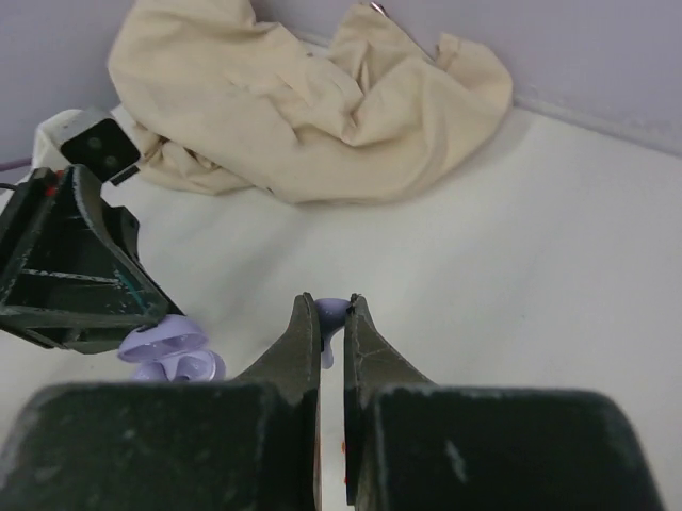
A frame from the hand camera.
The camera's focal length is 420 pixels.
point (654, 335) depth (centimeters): 33.5
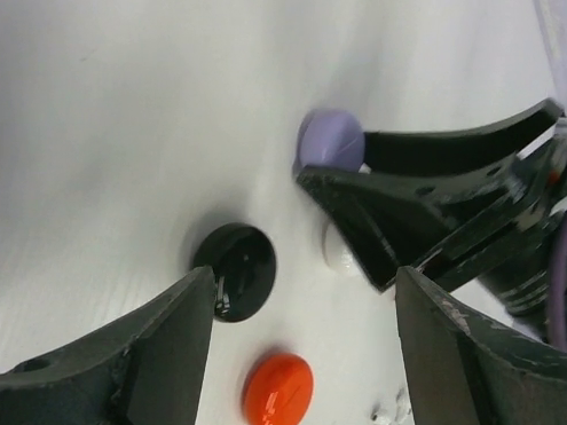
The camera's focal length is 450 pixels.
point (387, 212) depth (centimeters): 22.2
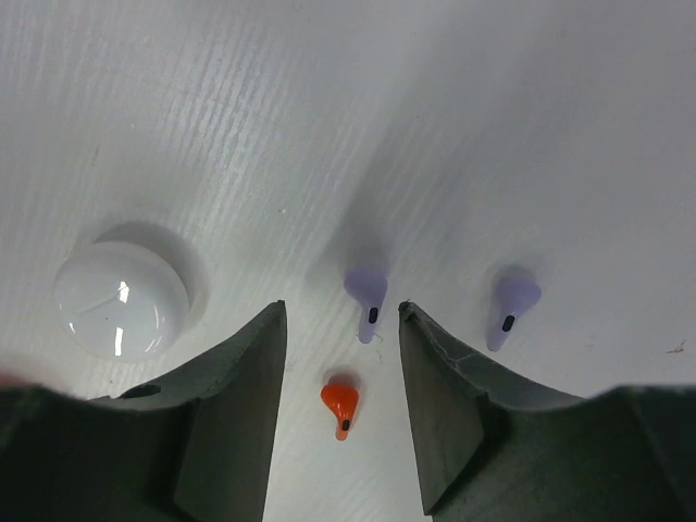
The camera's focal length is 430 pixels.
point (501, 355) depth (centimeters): 17.5
